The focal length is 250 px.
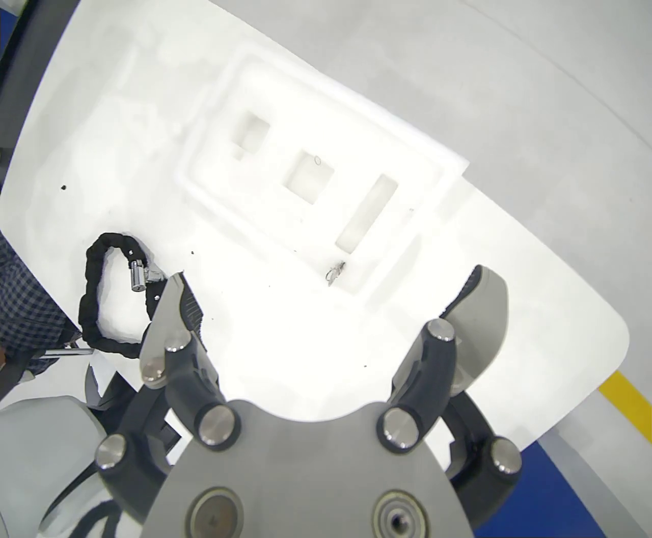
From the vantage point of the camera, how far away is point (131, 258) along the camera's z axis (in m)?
0.365

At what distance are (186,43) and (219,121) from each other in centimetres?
16.1

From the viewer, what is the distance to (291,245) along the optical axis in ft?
0.972

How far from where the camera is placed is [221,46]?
0.320 m

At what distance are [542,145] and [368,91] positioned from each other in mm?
604

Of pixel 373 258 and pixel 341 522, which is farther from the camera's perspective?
pixel 373 258

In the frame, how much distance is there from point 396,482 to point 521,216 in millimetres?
986

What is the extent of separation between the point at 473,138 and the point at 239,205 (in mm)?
843

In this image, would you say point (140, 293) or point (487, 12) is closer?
point (140, 293)

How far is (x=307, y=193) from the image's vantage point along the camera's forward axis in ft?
0.952

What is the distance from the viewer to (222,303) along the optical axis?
36.9 centimetres

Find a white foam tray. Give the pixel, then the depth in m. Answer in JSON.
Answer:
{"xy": [408, 133], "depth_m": 0.249}

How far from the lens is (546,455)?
32.3cm

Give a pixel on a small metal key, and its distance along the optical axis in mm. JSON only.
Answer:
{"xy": [335, 271], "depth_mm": 289}

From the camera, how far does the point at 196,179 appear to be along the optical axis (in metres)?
0.310

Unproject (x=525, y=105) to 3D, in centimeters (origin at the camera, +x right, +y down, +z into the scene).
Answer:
(68.4, -49.7, 71.9)

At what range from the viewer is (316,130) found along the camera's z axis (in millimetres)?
277

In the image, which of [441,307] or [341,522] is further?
[441,307]

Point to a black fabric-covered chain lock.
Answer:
(93,285)

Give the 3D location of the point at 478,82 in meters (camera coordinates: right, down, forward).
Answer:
(0.540, -0.583, 0.746)
